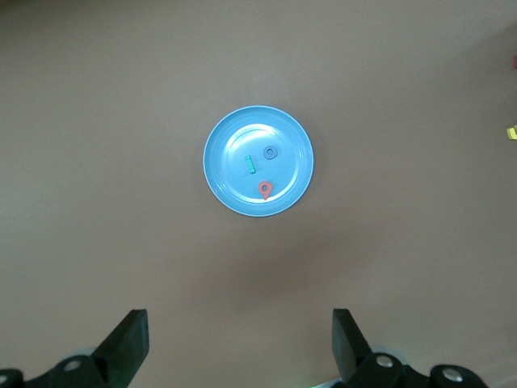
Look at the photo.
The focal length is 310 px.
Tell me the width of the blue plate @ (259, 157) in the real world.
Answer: 19.5 cm
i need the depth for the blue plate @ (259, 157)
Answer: 57.5 cm
